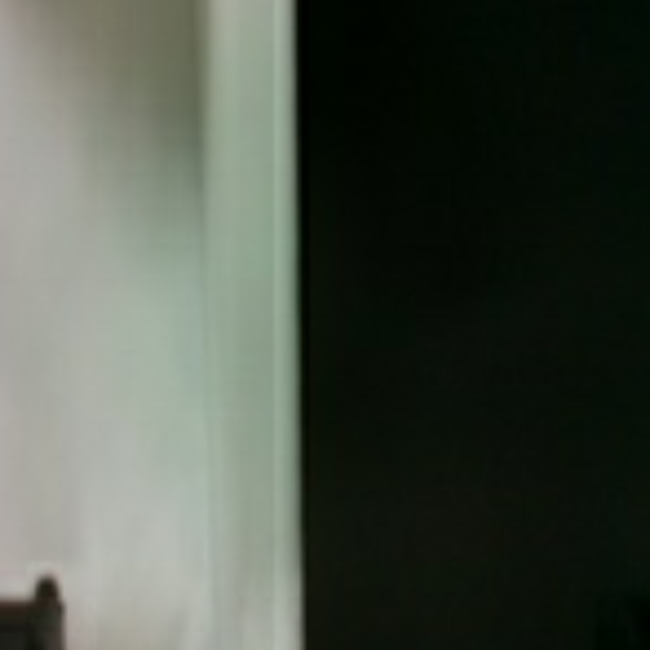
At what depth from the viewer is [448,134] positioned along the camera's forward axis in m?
0.103

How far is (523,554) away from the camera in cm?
12.2

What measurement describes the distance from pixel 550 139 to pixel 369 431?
0.122 feet

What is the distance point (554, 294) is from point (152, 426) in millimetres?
64

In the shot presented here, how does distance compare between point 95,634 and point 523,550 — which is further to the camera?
point 523,550

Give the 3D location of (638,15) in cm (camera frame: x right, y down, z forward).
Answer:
(4.7, -2.6, 10.8)

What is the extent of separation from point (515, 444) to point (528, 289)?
0.049 ft

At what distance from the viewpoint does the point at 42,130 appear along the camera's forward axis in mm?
84

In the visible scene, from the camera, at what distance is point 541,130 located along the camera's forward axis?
0.352ft

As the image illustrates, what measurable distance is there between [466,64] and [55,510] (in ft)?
0.222

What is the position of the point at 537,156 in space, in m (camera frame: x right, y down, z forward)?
(0.032, -0.014, 0.108)

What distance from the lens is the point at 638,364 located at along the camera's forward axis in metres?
0.122

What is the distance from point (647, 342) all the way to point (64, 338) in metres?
0.093

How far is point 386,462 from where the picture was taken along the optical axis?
0.364 ft

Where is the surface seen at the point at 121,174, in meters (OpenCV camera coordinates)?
(-0.026, -0.011, 0.088)

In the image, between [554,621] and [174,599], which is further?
[554,621]

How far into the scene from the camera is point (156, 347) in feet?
0.306

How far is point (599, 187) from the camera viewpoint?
0.112 meters

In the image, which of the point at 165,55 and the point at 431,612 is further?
the point at 431,612

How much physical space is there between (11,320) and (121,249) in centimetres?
1.5

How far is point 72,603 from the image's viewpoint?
9.7cm
